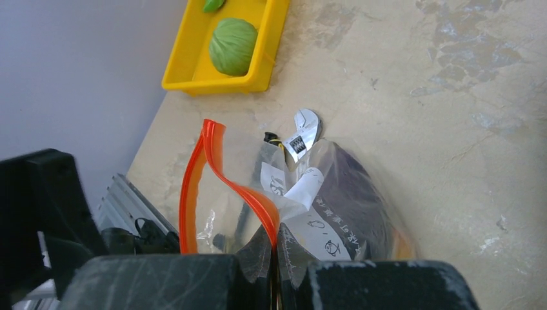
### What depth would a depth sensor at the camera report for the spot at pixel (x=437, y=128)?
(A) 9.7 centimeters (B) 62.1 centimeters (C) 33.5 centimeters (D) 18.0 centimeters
(C) 33.5 centimeters

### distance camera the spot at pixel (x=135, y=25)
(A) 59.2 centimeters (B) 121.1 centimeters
(A) 59.2 centimeters

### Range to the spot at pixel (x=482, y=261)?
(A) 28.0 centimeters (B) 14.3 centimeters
(A) 28.0 centimeters

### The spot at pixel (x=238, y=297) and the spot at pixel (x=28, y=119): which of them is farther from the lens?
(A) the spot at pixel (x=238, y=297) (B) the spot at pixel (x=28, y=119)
(B) the spot at pixel (x=28, y=119)

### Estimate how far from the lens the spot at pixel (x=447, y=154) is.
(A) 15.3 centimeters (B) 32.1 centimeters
(B) 32.1 centimeters

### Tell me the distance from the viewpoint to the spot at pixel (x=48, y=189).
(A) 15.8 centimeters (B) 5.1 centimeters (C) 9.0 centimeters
(A) 15.8 centimeters

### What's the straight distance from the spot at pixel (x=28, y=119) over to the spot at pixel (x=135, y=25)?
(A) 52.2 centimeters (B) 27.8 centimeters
(B) 27.8 centimeters

